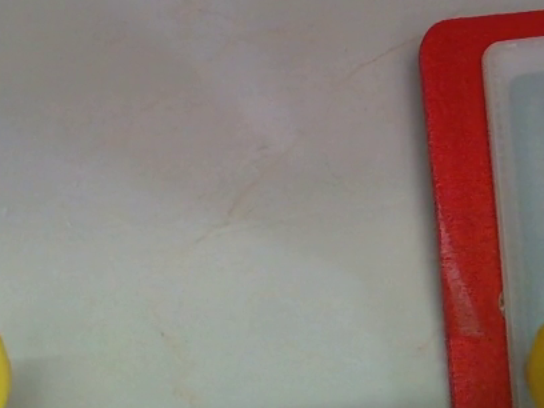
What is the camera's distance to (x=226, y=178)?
10.6 cm

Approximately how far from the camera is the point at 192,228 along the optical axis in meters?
0.106

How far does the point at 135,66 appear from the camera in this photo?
0.107 metres

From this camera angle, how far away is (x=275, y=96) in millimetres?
105

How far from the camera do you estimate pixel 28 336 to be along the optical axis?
0.356 feet

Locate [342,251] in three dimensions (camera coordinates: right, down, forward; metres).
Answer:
(0.014, 0.009, 0.105)

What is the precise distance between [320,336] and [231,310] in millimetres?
18

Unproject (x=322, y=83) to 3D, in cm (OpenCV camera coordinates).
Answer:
(1.0, -2.4, 10.5)

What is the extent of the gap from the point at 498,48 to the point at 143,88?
0.072 m

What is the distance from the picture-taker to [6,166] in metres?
0.109

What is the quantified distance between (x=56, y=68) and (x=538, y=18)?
0.097 metres

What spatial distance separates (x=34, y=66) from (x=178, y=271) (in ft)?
0.175

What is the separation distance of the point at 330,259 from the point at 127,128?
49 millimetres

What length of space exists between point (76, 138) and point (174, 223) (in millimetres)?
27

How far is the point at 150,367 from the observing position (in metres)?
0.107

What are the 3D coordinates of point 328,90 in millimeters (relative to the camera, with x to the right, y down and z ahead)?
(11, -23, 105)

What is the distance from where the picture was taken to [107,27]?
107 millimetres

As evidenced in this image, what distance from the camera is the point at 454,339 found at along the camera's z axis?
0.101 m
